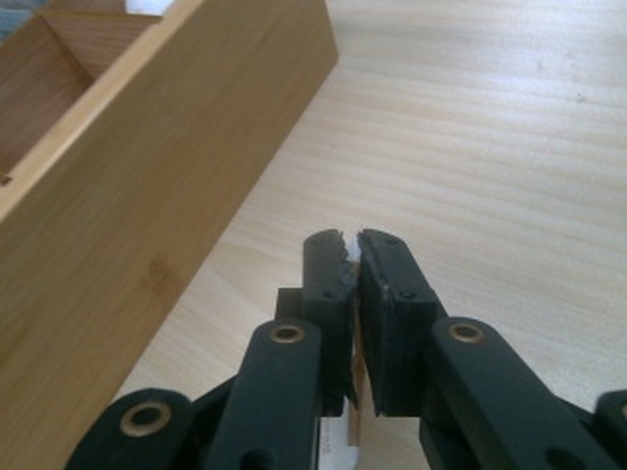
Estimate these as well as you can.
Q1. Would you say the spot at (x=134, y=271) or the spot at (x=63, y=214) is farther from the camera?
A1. spot at (x=134, y=271)

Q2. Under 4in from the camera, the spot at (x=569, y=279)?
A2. no

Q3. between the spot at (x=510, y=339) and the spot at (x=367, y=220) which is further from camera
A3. spot at (x=367, y=220)

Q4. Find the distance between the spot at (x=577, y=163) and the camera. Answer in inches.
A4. 6.2

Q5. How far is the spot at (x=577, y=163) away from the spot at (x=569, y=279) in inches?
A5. 1.9

